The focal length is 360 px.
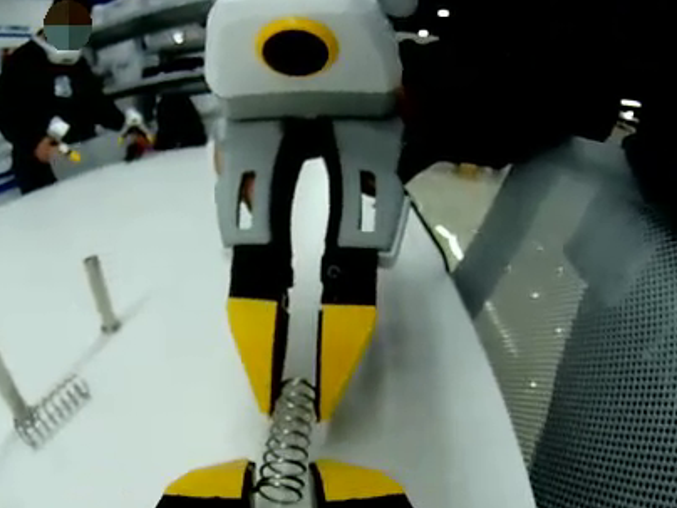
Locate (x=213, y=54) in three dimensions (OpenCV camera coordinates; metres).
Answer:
(-0.041, -0.073, 0.107)

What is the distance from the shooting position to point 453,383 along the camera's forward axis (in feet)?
0.626

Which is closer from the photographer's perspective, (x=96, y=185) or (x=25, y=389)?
(x=25, y=389)

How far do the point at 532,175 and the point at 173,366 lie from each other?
1.023 feet

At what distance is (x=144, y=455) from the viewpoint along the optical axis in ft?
0.418

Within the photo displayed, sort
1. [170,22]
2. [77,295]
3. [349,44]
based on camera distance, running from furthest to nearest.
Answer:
[170,22], [77,295], [349,44]

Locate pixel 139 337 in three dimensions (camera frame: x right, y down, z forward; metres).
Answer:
(-0.135, 0.056, 0.211)

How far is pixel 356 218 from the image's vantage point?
13.8 cm

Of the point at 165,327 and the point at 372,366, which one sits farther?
the point at 165,327

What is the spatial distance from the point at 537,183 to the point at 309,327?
8.73 inches

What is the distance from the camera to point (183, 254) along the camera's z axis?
0.349 meters

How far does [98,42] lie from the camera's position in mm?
2033

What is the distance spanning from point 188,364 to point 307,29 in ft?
0.610

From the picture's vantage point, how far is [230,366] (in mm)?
194

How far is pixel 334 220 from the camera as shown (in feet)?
0.466

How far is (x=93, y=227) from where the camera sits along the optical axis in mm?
447

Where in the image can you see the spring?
[285, 453]

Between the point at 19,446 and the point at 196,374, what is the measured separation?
0.117 m
